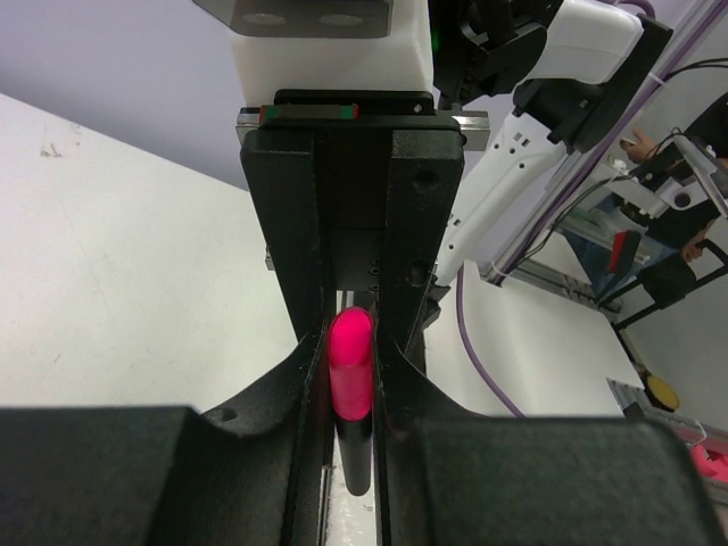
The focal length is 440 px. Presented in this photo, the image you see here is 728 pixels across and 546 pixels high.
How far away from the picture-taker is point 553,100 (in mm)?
419

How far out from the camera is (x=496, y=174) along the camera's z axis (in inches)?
17.92

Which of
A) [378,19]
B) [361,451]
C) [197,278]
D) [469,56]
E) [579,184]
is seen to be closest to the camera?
[378,19]

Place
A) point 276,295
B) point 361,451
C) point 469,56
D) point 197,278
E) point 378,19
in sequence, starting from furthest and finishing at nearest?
1. point 276,295
2. point 197,278
3. point 469,56
4. point 361,451
5. point 378,19

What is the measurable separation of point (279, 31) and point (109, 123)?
0.740 metres

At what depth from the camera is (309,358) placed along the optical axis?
0.355 ft

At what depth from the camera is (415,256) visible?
14.5 centimetres

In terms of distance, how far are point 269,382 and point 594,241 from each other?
4.506 feet

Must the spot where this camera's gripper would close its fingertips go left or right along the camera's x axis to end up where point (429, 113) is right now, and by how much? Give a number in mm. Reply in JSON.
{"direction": "right", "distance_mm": 26}

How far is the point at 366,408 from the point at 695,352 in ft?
7.534

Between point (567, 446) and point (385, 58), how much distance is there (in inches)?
4.66

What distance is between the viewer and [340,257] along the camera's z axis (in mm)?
170

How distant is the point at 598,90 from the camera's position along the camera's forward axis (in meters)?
0.394

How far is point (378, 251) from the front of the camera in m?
0.168

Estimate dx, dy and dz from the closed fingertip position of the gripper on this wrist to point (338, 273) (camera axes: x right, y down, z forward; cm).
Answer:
(-0.5, -2.6, 2.7)

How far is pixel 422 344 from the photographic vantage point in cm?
63.4

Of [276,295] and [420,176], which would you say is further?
[276,295]

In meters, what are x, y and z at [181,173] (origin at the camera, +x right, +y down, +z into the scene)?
(-0.300, -0.163, 0.699)

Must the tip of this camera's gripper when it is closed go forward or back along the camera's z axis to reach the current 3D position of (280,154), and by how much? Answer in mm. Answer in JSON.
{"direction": "back", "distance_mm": 23}

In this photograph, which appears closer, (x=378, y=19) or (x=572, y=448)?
(x=572, y=448)

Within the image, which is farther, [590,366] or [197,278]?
[590,366]

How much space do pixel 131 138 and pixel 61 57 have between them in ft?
0.452

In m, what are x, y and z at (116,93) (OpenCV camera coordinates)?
(-0.397, -0.284, 0.684)

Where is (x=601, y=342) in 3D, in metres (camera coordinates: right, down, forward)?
(0.467, 0.135, 0.895)

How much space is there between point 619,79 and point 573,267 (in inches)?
31.41

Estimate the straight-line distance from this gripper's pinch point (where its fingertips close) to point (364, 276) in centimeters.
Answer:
3.7

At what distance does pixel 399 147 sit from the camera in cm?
12.5
